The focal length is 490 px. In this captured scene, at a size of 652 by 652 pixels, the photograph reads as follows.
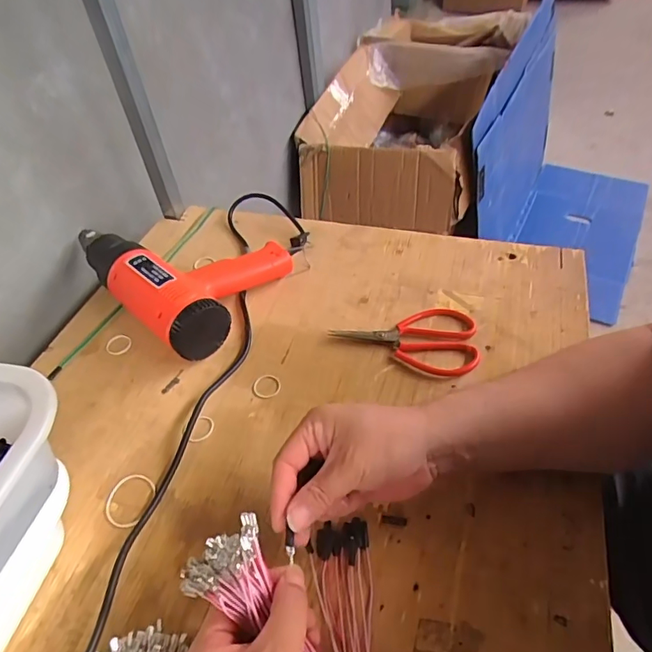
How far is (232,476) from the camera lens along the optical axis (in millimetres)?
448

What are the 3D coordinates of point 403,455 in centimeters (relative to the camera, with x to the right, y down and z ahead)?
(5.6, 9.4, 35.4)

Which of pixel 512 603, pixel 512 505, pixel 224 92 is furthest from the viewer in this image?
pixel 224 92

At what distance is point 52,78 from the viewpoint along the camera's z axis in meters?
0.627

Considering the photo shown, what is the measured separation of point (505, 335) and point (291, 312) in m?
0.246

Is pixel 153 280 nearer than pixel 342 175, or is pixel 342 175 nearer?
pixel 153 280

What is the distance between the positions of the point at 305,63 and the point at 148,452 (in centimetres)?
156.8

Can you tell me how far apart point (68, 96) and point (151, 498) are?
0.541 meters

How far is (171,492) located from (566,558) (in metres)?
0.336

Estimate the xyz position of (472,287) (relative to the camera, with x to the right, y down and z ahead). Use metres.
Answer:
(0.176, -0.047, 0.585)

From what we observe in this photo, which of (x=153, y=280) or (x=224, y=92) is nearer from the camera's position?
(x=153, y=280)

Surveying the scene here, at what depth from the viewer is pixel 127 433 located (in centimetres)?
48.6

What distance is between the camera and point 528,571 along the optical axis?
0.380 meters

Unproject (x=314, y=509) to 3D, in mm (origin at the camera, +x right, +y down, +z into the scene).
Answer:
(-8, 129, 341)

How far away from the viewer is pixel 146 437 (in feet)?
1.582

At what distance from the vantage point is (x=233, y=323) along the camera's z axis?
59.2 cm

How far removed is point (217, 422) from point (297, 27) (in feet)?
5.031

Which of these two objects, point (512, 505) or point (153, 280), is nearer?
point (512, 505)

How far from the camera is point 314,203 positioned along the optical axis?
1458mm

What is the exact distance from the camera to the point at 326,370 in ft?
1.722

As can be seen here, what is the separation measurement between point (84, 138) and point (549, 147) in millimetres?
1836

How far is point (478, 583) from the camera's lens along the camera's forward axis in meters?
0.376

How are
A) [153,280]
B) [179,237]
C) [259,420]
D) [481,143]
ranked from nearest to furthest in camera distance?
[259,420] → [153,280] → [179,237] → [481,143]
